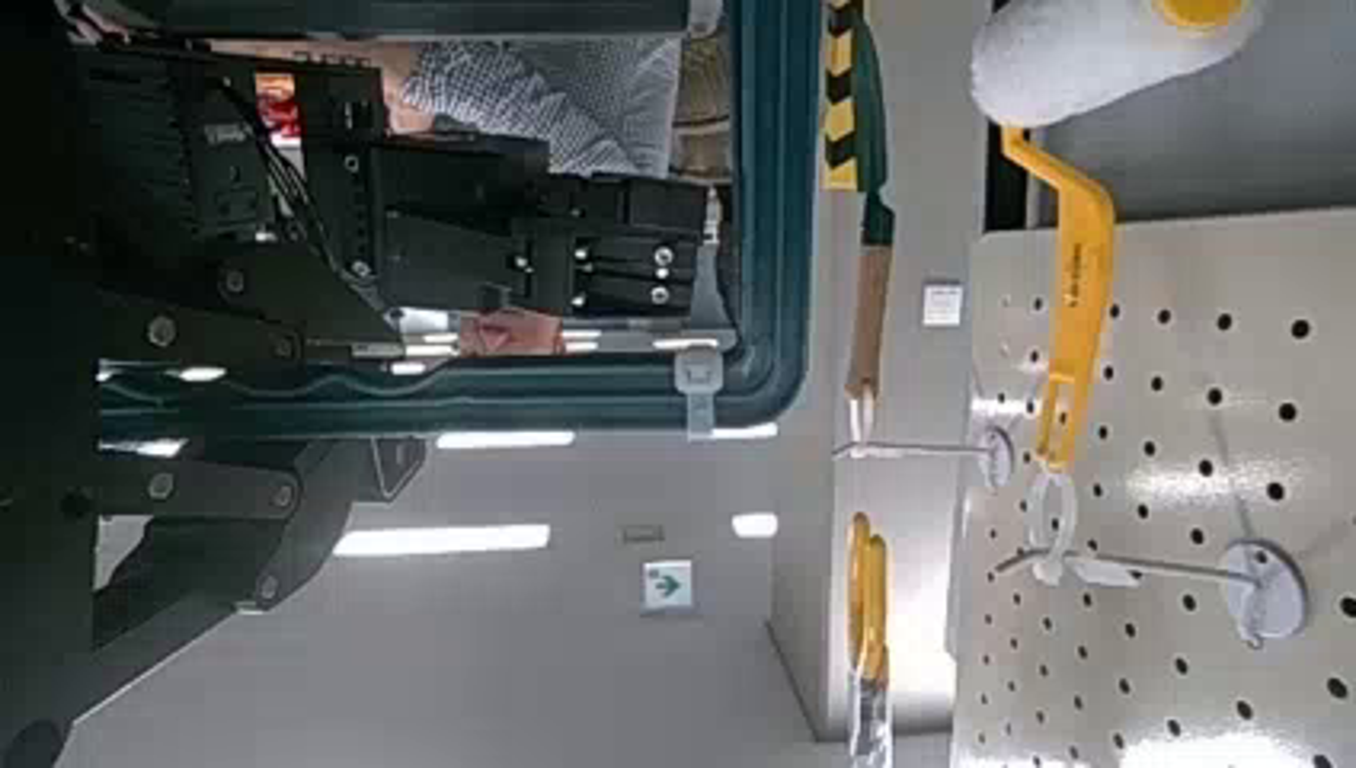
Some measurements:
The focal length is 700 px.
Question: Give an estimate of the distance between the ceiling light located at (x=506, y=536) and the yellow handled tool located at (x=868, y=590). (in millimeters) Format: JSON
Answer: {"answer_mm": 3502}

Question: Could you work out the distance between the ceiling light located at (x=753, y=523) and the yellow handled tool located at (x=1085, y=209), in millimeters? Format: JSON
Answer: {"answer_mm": 3458}

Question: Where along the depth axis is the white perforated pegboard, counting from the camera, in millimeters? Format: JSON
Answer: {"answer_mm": 265}

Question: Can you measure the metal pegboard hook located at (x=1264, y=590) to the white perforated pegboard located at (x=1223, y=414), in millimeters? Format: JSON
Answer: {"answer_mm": 65}

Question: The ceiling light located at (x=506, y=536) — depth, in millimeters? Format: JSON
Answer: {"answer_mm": 3689}

